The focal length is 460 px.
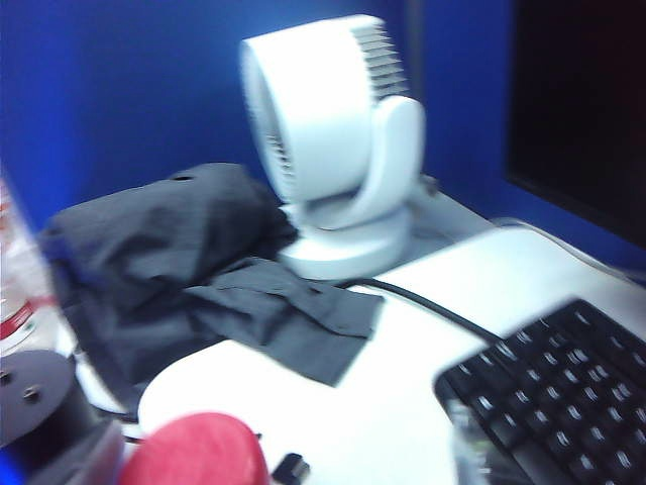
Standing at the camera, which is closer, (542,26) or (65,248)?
(542,26)

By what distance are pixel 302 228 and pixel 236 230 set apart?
12.8 cm

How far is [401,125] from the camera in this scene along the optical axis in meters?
0.485

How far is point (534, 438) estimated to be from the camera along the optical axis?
30.9cm

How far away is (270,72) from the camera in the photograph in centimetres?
46.5

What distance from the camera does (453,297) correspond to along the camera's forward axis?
469 mm

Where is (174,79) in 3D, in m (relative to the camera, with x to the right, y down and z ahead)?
(-0.197, -0.205, 0.586)

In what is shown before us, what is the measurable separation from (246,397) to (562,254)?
0.364 metres

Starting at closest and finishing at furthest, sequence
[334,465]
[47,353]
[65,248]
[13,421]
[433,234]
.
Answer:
[13,421]
[47,353]
[334,465]
[65,248]
[433,234]

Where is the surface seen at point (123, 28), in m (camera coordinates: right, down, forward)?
(-0.240, -0.248, 0.540)

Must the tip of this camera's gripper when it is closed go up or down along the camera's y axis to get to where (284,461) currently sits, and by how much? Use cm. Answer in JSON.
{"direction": "down", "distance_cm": 12.2}

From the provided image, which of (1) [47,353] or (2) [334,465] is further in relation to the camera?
(2) [334,465]

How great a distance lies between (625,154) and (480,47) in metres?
0.350

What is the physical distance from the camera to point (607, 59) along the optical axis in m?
0.262

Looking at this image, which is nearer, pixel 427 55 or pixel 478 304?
pixel 478 304

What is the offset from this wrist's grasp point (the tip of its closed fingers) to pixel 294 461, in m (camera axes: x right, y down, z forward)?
(-0.016, 0.121, 0.235)

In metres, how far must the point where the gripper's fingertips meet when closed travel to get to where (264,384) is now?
0.329

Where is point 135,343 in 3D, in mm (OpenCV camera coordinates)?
(-191, 101, 456)

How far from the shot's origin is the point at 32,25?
503mm

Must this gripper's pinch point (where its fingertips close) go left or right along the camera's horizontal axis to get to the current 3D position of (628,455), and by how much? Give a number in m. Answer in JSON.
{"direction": "right", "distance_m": 0.195}

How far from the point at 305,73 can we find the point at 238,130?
0.208 metres

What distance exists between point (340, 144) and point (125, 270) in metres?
0.249

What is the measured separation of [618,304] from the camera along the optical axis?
0.430 meters

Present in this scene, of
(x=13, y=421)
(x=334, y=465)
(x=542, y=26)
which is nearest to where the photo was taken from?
(x=13, y=421)

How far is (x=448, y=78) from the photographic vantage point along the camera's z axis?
0.652 meters

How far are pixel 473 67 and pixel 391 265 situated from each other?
277 millimetres

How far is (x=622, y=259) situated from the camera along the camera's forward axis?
47.3 centimetres
